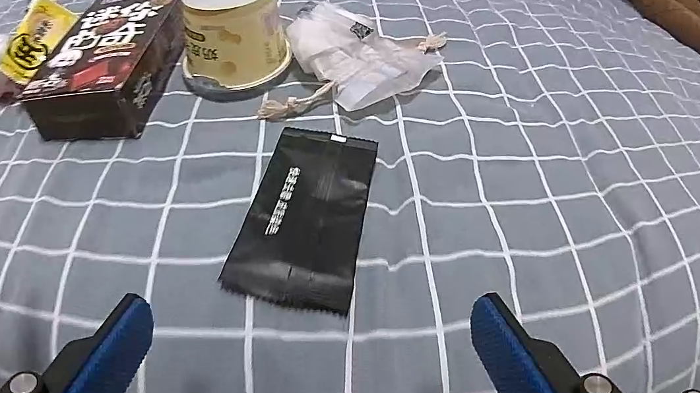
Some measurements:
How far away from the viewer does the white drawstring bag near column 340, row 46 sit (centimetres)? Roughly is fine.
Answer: 27
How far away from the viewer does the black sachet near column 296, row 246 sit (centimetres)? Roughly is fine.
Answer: 19
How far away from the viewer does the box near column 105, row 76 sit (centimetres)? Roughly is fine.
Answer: 23
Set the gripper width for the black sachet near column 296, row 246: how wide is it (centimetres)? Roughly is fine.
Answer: 6
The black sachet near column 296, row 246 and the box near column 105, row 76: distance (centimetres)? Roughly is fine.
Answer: 16
